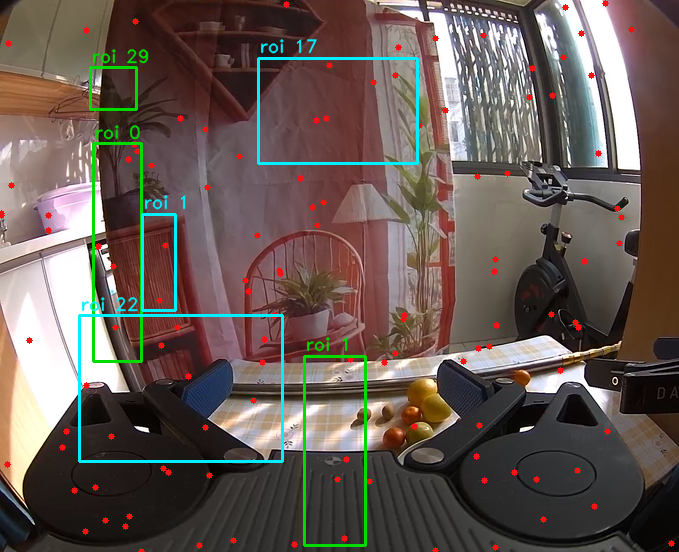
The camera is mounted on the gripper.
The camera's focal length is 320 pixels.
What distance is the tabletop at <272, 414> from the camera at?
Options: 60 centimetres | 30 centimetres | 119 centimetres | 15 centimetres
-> 60 centimetres
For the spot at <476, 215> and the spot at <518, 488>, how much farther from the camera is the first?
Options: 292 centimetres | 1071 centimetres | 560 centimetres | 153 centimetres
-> 153 centimetres
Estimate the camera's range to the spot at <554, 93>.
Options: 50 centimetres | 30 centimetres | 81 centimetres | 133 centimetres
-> 133 centimetres
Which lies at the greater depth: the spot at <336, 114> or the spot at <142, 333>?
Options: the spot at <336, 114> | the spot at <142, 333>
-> the spot at <336, 114>
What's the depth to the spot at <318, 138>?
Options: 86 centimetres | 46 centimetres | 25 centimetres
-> 86 centimetres
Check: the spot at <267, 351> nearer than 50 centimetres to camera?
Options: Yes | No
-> No
